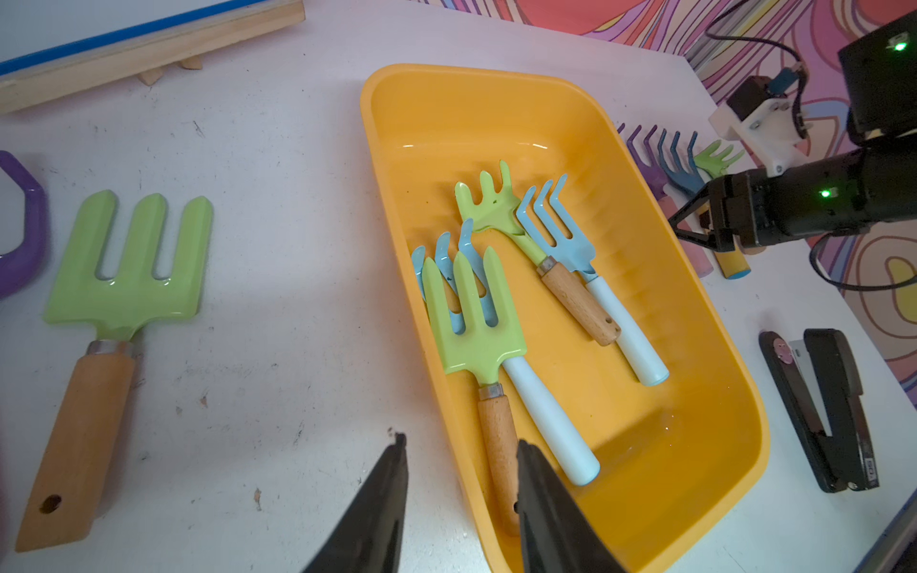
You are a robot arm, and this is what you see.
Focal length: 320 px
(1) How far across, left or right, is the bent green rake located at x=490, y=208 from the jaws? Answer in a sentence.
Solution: The lateral move that lines the hand up with the bent green rake located at x=490, y=208 is 0.030 meters right.
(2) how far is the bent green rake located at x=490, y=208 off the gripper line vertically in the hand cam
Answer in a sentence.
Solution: The up/down offset of the bent green rake located at x=490, y=208 from the tool axis, in the gripper's own frame, is 0.009 meters up.
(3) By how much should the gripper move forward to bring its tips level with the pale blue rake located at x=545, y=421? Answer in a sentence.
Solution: Projected onto the approach axis, the distance from the fingertips to the pale blue rake located at x=545, y=421 comes to 0.106 meters.
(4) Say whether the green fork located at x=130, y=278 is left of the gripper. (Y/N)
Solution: Y
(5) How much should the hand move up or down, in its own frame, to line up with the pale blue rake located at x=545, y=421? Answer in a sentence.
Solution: The gripper's vertical error to the pale blue rake located at x=545, y=421, expressed in its own frame, is 0.106 meters down.
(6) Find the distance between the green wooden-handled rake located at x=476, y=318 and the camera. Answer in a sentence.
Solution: The green wooden-handled rake located at x=476, y=318 appears at a camera distance of 0.249 meters.
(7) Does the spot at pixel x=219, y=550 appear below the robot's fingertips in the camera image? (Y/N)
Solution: Y.
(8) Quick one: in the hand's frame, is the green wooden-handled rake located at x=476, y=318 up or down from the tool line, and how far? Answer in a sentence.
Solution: The gripper's vertical error to the green wooden-handled rake located at x=476, y=318, expressed in its own frame, is 0.048 meters down.
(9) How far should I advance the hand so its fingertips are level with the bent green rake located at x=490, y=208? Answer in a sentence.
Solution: For the fingertips to be even with the bent green rake located at x=490, y=208, the arm must advance 0.239 meters.
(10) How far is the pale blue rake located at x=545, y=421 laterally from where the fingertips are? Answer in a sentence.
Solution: The off-center distance of the pale blue rake located at x=545, y=421 from the gripper centerline is 0.064 meters right.
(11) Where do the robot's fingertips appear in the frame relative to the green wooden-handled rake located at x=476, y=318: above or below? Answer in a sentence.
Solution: The robot's fingertips appear below the green wooden-handled rake located at x=476, y=318 in the frame.
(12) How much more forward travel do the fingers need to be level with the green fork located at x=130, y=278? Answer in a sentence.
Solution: For the fingertips to be even with the green fork located at x=130, y=278, the arm must advance 0.116 meters.
